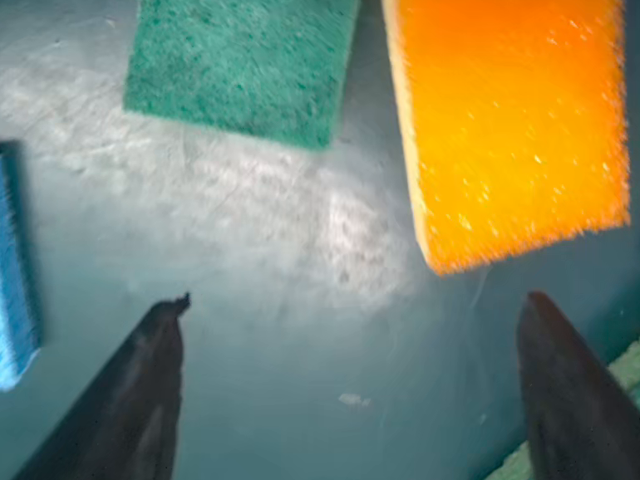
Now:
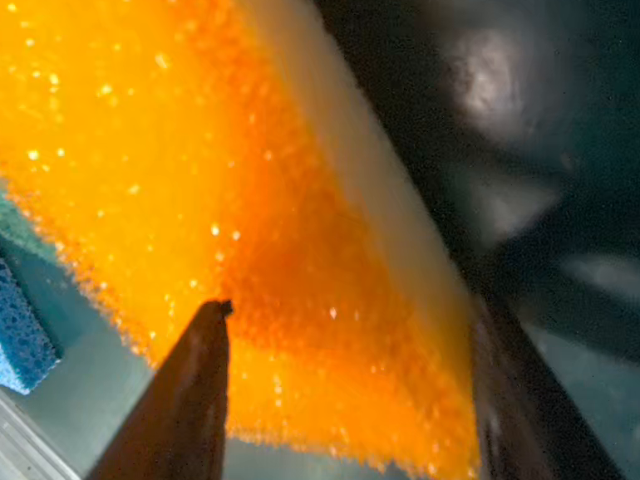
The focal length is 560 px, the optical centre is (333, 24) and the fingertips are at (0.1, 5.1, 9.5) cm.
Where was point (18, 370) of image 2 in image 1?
[13, 354]
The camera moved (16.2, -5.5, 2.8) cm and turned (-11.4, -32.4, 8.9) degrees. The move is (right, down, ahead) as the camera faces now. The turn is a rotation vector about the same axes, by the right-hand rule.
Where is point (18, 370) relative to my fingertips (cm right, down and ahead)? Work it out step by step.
Match in image 1: (13, 354)
Lens distortion: small
Without the rotation = (13, 354) rotated by (11.4, 32.4, -8.9) degrees = (405, 205)
Disparity in x = 405 - 18 = 387 px
Pixels from centre = 405 - 333 = 72 px
Depth = (focal length * move right - pixels from centre * move ahead) / disparity = (560 * 16.2 - 72 * 2.8) / 387 = (9072 - 201.6) / 387 = 8870.4 / 387 = 22.9 cm
Right of the camera ~ -12.9 cm
Down from the camera ~ 13.3 cm
Offset = (right, down, depth) - fingertips = (-12.9, 13.3, 22.9) - (0.1, 5.1, 9.5) = (-13.0, 8.2, 13.4) cm
Would closing now pinch that exact spot? no
